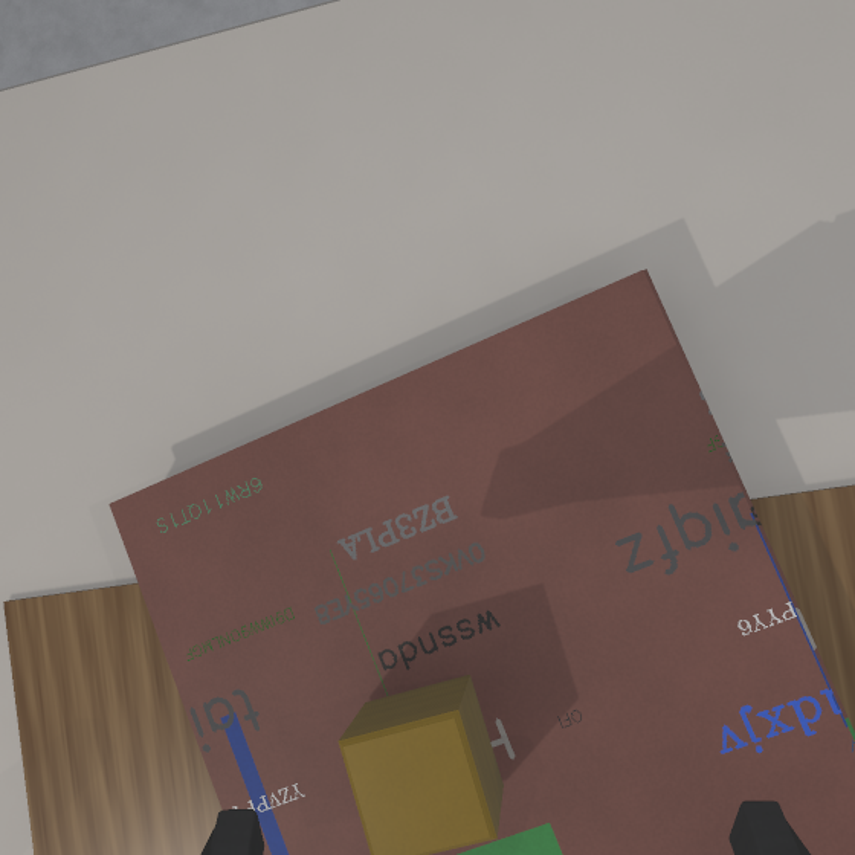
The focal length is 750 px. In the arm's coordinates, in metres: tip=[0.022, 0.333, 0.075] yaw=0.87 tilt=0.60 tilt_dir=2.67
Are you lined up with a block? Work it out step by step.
Block: at (423, 770)
Spot straight below the gripper: (511, 710)
Error right in the picture ~ -0.017 m
Error up in the picture ~ -0.004 m
Picture right, in the arm's axes = (cos(yaw), sin(yaw)) = (cos(0.87), sin(0.87)) = (0.645, 0.764)
Picture up, in the arm's axes = (-sin(yaw), cos(yaw)) = (-0.764, 0.645)
Move = error right * picture right + error up * picture up = -0.017 * (0.645, 0.764) + (-0.004) * (-0.764, 0.645) = (-0.008, -0.016) m
Goal = tip + move = (0.022, 0.333) + (-0.008, -0.016) = (0.014, 0.317) m
Length of the move = sqrt((-0.008)**2 + (-0.016)**2) = 0.018 m
Lined up (within 0.02 m)? 0.018 < 0.02, so yes
